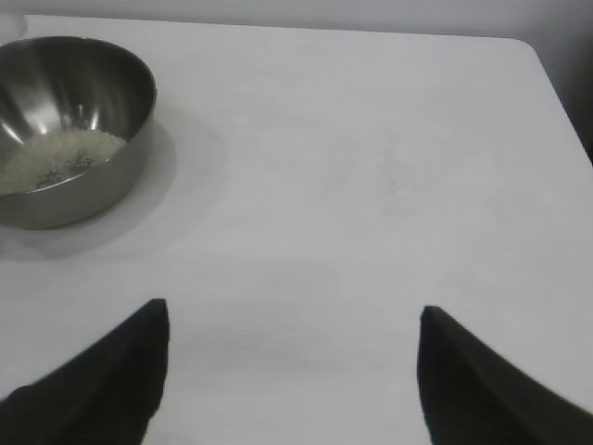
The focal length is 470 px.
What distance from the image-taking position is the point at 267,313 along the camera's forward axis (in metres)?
0.374

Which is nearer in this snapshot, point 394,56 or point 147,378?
point 147,378

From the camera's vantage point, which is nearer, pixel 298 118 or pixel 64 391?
pixel 64 391

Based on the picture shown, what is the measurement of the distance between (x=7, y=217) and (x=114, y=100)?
0.173 metres

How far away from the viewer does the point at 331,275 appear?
0.397 m

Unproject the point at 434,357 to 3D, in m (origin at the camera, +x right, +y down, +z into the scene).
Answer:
(0.031, 0.034, 0.111)

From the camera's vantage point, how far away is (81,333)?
1.197ft

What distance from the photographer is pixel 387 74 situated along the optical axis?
59.3 centimetres

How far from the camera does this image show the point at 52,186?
0.354m

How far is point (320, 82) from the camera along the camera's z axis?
1.914 ft

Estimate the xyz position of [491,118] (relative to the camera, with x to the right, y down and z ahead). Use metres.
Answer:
(0.214, -0.105, 0.534)

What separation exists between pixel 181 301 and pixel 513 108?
42.1 cm

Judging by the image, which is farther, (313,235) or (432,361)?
(313,235)

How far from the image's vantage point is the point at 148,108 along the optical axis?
0.442 metres

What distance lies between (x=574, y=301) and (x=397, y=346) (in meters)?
0.150

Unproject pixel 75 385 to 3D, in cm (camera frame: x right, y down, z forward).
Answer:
(-3.7, 2.9, 8.0)

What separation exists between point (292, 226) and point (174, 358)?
0.151 metres

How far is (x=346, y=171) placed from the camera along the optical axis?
481mm

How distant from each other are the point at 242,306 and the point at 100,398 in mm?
301

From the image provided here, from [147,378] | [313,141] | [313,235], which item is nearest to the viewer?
[147,378]

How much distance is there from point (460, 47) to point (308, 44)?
0.201 metres

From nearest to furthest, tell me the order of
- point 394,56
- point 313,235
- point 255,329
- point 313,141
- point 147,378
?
point 147,378, point 255,329, point 313,235, point 313,141, point 394,56

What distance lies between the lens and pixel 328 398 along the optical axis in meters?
0.331
